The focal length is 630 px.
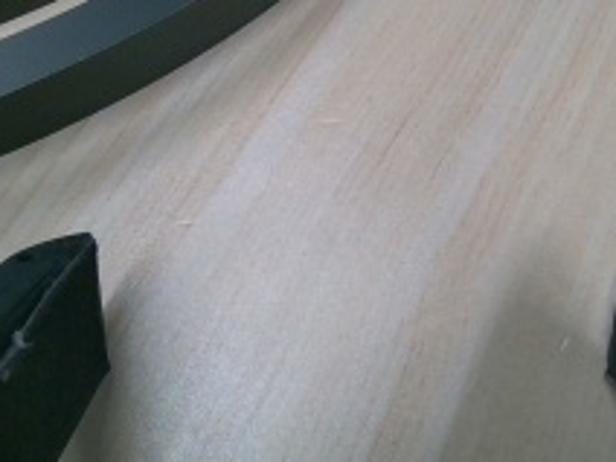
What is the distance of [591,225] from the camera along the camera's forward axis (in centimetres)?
11.6

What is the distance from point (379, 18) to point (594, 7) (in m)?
0.049

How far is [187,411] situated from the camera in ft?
0.322

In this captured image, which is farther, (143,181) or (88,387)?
(143,181)

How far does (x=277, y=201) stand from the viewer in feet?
0.381

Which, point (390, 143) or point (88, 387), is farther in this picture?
point (390, 143)

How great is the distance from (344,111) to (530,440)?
0.068 meters

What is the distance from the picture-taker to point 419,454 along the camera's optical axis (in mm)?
96

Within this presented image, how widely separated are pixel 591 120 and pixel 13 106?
0.368 feet

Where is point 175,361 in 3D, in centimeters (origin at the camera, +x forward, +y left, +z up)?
(10.2, 2.1, -2.1)

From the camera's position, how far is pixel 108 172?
119 millimetres

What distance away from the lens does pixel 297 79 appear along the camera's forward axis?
0.426 ft

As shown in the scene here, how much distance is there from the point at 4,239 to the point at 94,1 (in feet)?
0.185

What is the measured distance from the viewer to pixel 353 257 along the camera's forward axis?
111 millimetres

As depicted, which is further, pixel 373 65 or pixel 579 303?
pixel 373 65

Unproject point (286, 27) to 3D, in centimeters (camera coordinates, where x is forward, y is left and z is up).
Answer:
(13.7, 0.5, 4.4)

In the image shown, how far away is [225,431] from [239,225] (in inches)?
1.42

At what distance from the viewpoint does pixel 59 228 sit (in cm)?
11.4

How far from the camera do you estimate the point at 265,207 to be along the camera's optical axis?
11.5 centimetres

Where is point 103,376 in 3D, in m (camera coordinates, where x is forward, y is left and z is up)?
(0.099, 0.032, -0.023)

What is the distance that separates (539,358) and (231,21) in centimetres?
9.1
